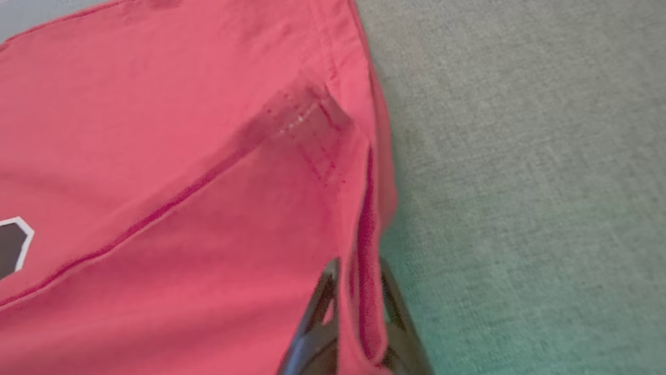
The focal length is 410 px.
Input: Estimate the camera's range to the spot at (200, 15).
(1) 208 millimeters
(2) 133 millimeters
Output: 1
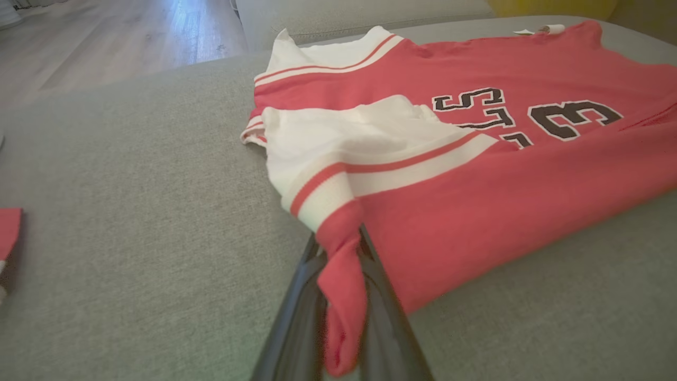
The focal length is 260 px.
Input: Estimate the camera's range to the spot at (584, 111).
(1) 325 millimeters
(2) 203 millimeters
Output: 2
